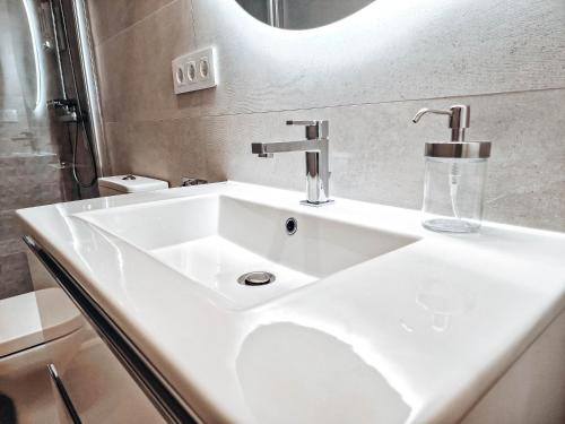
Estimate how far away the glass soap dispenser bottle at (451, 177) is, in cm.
56.7
